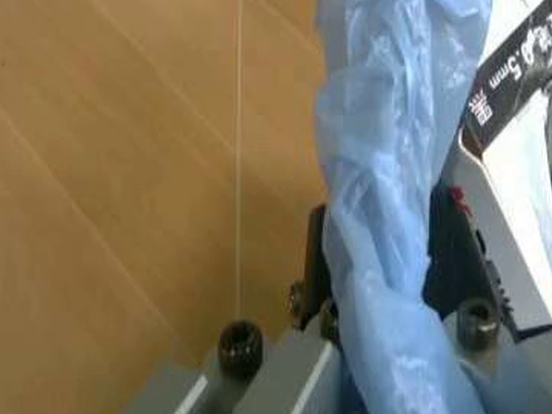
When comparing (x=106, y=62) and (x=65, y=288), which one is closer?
(x=65, y=288)

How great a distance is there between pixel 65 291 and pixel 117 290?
45 mm

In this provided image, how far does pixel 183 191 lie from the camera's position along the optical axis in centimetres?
51.9

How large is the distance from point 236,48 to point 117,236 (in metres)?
0.21

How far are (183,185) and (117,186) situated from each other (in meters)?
0.06

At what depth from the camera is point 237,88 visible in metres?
0.57

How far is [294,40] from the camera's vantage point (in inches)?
23.76

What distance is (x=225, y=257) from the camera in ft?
1.62

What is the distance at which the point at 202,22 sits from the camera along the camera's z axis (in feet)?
2.00

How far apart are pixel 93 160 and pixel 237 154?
0.14m

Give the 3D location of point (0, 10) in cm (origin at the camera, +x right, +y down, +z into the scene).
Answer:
(-30.9, -16.7, 60.0)

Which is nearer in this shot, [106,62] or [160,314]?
[160,314]

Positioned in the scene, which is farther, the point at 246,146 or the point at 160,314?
the point at 246,146

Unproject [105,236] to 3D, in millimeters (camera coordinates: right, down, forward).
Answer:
(-161, 21, 497)

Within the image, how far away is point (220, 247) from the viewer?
1.632ft

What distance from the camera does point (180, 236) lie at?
500 millimetres

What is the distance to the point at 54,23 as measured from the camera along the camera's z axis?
0.60 metres
